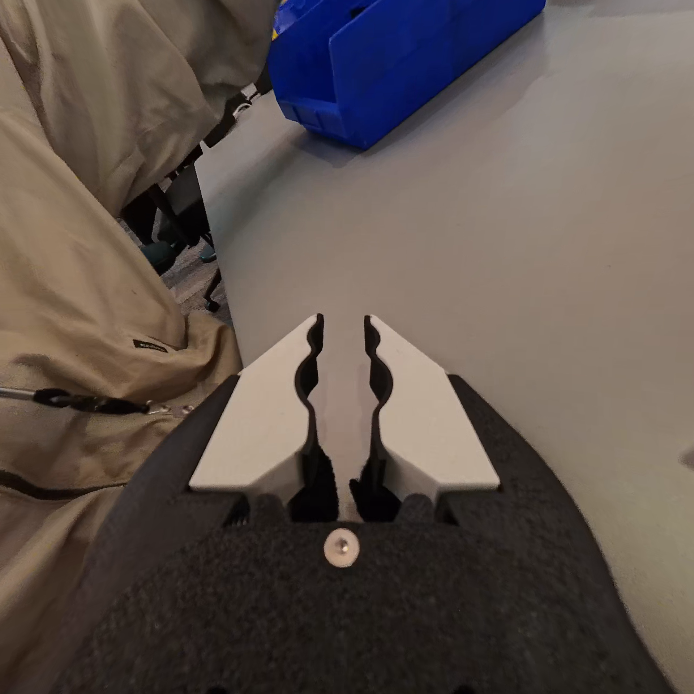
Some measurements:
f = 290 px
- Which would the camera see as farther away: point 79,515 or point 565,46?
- point 565,46
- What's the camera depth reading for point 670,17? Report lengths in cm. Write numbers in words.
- twenty-four centimetres
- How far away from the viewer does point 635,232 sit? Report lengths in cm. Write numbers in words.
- sixteen centimetres
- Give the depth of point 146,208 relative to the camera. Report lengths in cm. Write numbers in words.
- one hundred nineteen centimetres
